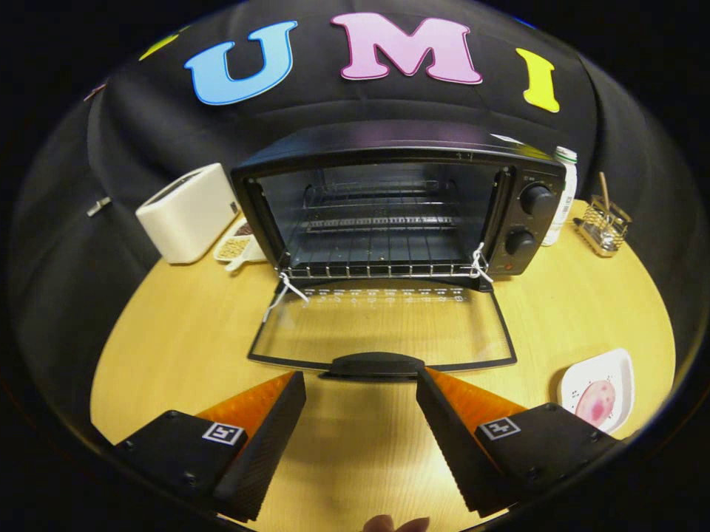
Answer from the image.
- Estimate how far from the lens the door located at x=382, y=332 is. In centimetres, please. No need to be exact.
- The z-distance from the camera to the door located at x=382, y=332 is 26 centimetres.
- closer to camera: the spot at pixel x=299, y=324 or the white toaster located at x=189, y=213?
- Comparing how far the spot at pixel x=299, y=324 and the white toaster located at x=189, y=213 are from the camera, the nearer is the spot at pixel x=299, y=324.
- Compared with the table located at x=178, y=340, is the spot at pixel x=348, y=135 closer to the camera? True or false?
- true
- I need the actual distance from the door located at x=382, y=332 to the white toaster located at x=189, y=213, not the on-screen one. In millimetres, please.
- A straight line from the door located at x=382, y=332 to the white toaster located at x=189, y=213 would be 407 millimetres long.
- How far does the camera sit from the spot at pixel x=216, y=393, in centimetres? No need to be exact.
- The distance between the lens and the spot at pixel x=216, y=393 is 22 centimetres.
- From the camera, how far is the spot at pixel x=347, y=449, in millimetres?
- Relative to the camera, the spot at pixel x=347, y=449 sits at a depth of 165 millimetres.
